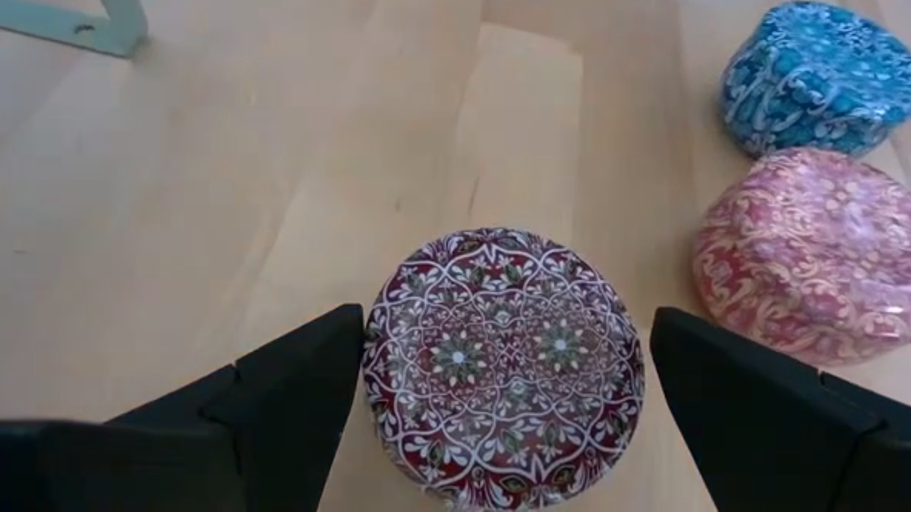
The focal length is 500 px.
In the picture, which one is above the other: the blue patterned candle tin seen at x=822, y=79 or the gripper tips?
The blue patterned candle tin seen at x=822, y=79
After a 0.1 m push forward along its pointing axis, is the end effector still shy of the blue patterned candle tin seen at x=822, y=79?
No
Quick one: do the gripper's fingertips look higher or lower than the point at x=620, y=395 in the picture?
Higher
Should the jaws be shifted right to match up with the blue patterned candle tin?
Yes
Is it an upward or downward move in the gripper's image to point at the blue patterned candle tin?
Up
